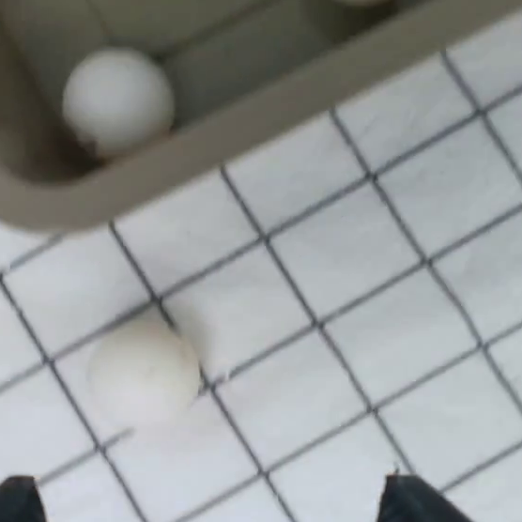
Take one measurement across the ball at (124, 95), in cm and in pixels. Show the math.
Real size: about 3.8 cm
Endpoints: (69, 125), (164, 75)
Size in the image = sqrt((164 - 69)^2 + (125 - 75)^2) = 107 px
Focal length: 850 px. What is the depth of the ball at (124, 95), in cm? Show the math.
Distance = focal length * real size / size in the image = 850 * 3.8 / 107 = 30.2 cm
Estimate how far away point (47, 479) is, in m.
0.320
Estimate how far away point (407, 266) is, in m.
0.321
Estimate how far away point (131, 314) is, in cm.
32.2
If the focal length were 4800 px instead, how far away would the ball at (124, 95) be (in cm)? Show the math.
Distance = focal length * real size / size in the image = 4800 * 3.8 / 107 = 170.5 cm
